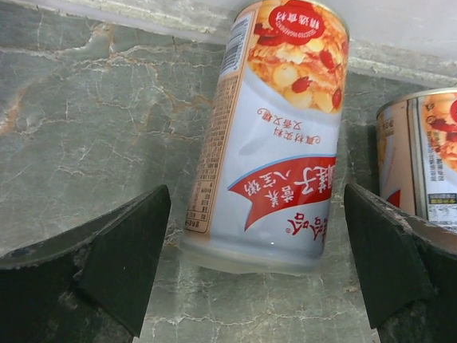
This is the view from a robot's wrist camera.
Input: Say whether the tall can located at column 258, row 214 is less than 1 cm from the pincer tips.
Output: no
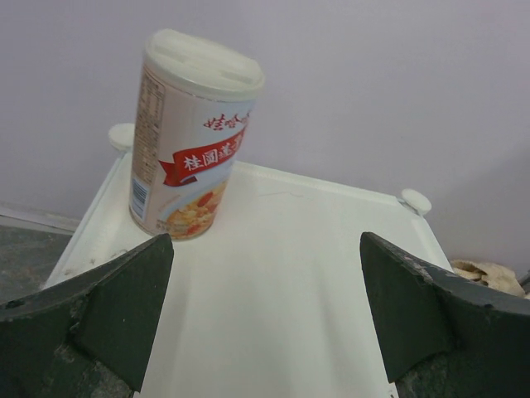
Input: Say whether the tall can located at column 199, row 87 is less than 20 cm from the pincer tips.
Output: yes
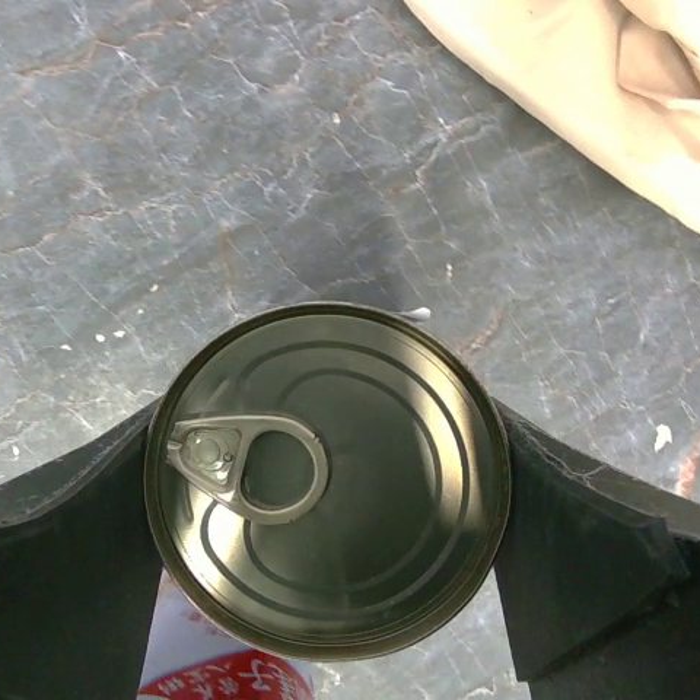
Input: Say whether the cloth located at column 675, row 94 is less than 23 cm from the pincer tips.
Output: yes
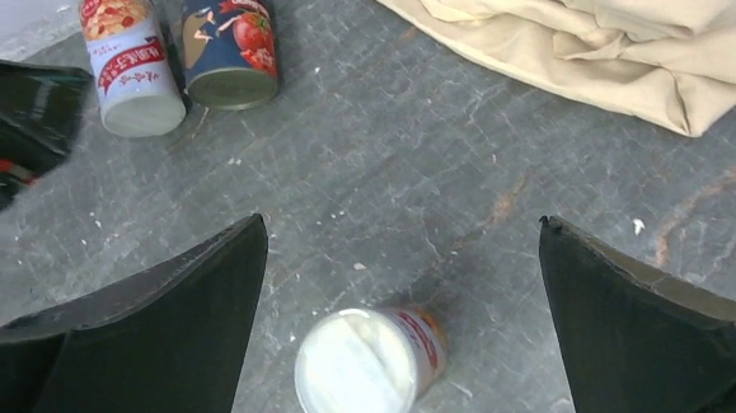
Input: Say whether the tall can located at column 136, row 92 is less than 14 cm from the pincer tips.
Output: no
